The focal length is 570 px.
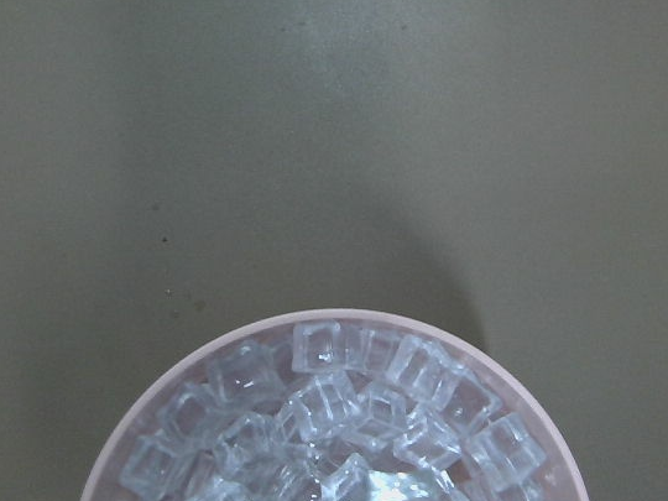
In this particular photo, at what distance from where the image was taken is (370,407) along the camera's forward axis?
250mm

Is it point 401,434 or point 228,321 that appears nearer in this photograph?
point 401,434

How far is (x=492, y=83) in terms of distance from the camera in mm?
309

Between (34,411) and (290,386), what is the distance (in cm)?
15.6

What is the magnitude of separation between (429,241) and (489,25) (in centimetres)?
12.3

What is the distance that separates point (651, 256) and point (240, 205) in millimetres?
227

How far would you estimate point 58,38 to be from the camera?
308 mm

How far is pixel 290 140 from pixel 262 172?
0.02 m

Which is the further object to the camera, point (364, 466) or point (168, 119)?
point (168, 119)

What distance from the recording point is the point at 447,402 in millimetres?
241

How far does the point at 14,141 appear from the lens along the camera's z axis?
1.009 ft

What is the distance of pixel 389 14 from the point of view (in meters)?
0.31

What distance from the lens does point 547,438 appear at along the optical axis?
21.9 cm

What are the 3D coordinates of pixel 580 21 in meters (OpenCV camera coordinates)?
(0.136, -0.126, 0.309)

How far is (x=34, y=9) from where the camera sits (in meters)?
0.31

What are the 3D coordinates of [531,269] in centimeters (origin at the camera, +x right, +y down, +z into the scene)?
(10.8, 1.0, 30.9)

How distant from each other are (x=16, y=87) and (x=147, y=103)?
0.07m

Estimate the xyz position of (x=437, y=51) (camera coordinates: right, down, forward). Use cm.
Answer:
(5.6, -10.8, 30.9)

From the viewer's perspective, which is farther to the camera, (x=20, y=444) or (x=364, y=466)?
(x=20, y=444)

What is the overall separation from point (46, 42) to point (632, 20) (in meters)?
0.32

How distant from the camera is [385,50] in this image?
309 mm
